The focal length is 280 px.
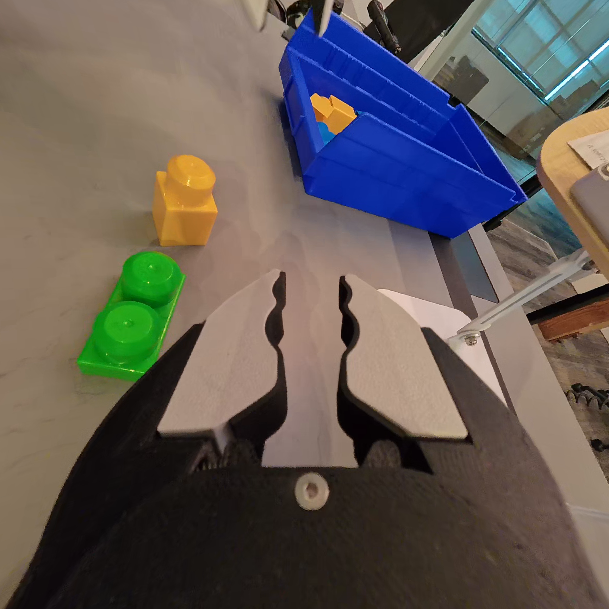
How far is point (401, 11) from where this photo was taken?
3.329 ft

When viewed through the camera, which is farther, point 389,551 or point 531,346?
point 531,346

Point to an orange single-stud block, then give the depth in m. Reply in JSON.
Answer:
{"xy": [184, 203], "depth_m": 0.174}

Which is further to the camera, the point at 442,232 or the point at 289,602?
the point at 442,232

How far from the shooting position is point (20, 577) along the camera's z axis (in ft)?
0.372

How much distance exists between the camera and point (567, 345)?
2.352 meters

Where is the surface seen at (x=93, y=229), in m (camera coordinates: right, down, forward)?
(-0.133, -0.048, 0.181)

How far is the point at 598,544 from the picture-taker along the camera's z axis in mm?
274

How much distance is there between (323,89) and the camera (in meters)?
0.381

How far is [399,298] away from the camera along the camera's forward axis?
0.967 feet

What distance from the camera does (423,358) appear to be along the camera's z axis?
0.270 ft

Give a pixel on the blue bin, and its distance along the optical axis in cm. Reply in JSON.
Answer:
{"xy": [404, 181], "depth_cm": 29.8}

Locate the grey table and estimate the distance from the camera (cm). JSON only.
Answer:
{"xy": [64, 100], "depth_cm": 21.2}

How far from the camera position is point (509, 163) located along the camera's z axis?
4.495 metres

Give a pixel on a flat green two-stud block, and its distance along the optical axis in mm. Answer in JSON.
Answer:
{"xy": [132, 316], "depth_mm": 133}

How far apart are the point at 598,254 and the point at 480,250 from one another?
341 mm

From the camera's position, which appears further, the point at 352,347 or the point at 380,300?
the point at 380,300

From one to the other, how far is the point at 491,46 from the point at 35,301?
19.910 ft

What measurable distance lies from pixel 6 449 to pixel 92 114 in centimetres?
23.3

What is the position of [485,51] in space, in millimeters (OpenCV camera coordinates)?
(2663, -3722, 3934)

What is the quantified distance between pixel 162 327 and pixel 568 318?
110.42 inches
